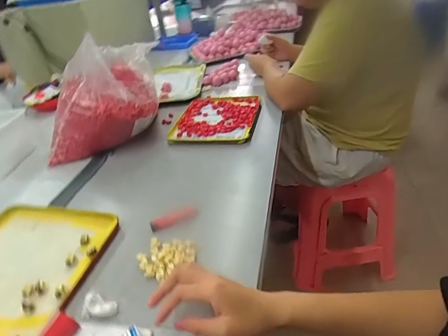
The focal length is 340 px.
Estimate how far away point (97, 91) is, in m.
0.691
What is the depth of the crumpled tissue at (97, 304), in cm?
44.0
